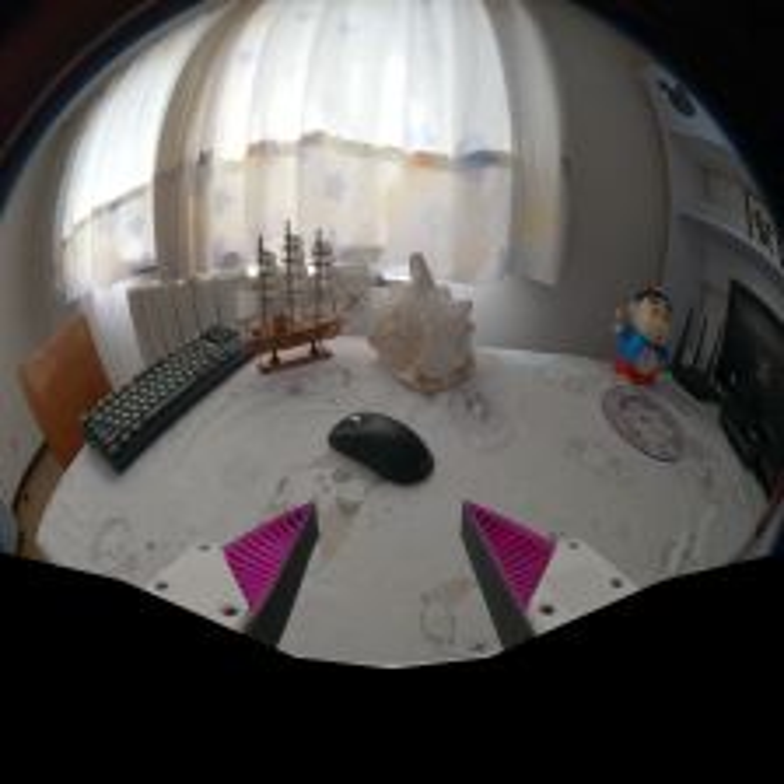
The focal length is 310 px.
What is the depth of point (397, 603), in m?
0.20
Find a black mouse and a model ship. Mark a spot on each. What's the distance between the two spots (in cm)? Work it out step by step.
Black mouse: pixel (383, 446), depth ~ 31.9 cm
Model ship: pixel (299, 295), depth ~ 44.1 cm
Gap in the image plane ~ 24.4 cm
Depth gap = 44.1 - 31.9 = 12.2 cm
Distance = sqrt(gap in the image plane**2 + depth gap**2) = sqrt(24.4**2 + 12.2**2) = 27.3 cm
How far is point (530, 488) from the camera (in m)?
0.31
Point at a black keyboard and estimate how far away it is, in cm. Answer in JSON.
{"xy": [166, 393], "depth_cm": 34.7}
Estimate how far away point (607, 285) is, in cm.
71.9
